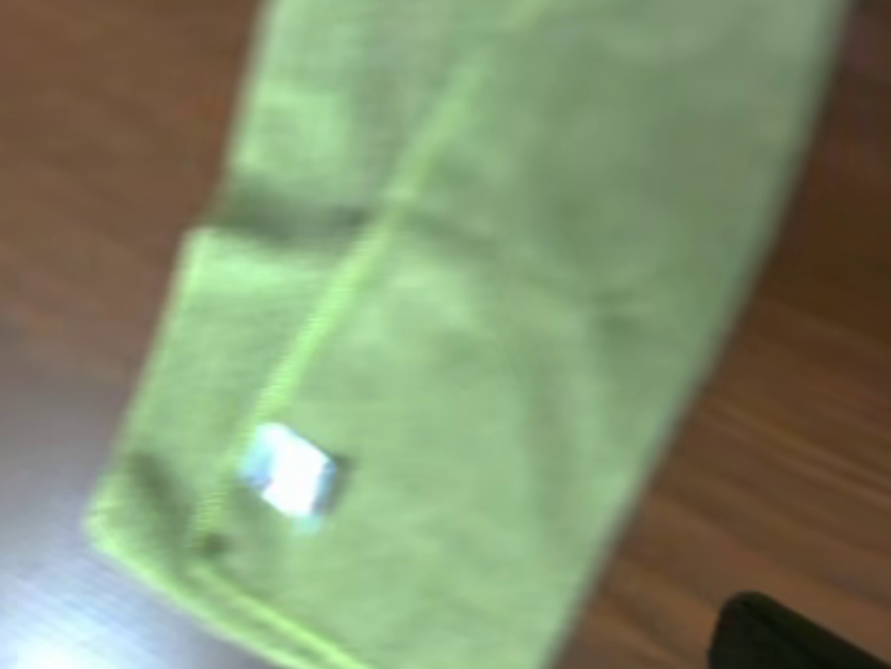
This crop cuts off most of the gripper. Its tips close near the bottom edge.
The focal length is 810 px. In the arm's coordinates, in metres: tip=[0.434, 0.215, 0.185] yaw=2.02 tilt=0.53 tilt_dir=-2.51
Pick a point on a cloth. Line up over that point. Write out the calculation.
Cloth: pixel (471, 252)
Going straight down, the gripper lands at: (389, 506)
Offset right in the image ≈ 0.029 m
Offset up in the image ≈ 0.089 m
Image right, in the arm's axes = (cos(yaw), sin(yaw)) = (cos(2.02), sin(2.02)) = (-0.434, 0.901)
Image up, in the arm's axes = (-sin(yaw), cos(yaw)) = (-0.901, -0.434)
Move = offset right × image right + offset up × image up = 0.029 × (-0.434, 0.901) + 0.089 × (-0.901, -0.434) = (-0.093, -0.012) m
Goal = tip + move = (0.434, 0.215) + (-0.093, -0.012) = (0.341, 0.203) m
Distance to move = √((-0.093)² + (-0.012)²) = 0.094 m
Lined up before the move (within 0.02 m)? 0.094 ≥ 0.02, so no
